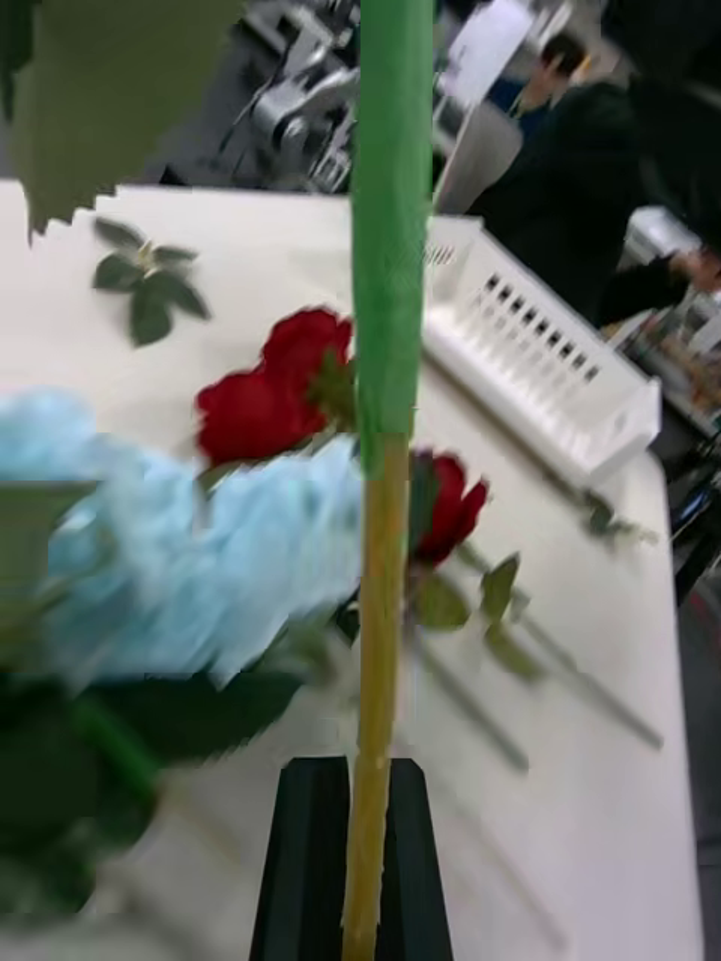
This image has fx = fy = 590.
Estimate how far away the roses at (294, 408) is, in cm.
38.4
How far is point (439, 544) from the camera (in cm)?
41.6
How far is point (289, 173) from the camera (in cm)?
212.8
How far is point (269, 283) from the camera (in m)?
0.619
